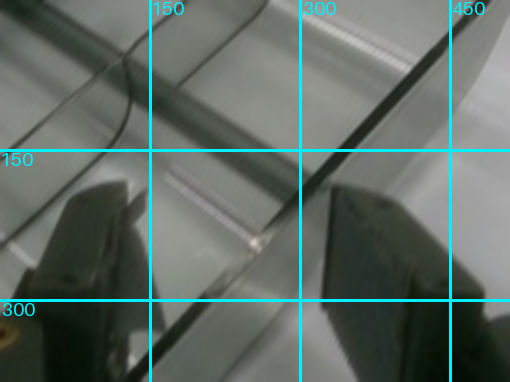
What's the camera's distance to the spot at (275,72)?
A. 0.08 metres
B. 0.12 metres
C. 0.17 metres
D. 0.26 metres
C
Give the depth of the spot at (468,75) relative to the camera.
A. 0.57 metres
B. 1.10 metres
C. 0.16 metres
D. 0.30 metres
C
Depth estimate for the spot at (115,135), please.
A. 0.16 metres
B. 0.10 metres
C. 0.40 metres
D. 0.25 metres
A
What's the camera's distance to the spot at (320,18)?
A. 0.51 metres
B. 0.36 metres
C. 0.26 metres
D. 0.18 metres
D
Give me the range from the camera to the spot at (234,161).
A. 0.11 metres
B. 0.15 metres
B
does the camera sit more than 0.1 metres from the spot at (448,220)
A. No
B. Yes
B
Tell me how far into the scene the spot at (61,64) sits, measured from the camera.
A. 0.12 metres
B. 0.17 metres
B
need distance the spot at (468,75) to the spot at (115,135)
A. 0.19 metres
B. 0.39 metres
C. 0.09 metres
C
